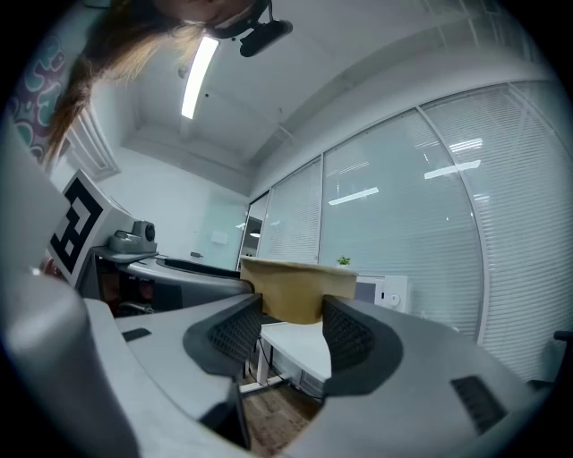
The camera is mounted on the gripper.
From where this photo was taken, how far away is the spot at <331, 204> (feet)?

3.7 feet

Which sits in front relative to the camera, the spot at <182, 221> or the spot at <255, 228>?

the spot at <182, 221>

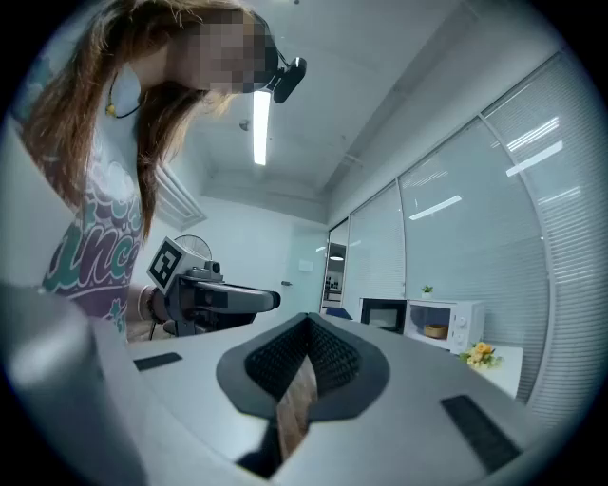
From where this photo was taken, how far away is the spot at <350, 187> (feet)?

8.4 feet

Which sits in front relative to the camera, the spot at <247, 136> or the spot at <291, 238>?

the spot at <247, 136>

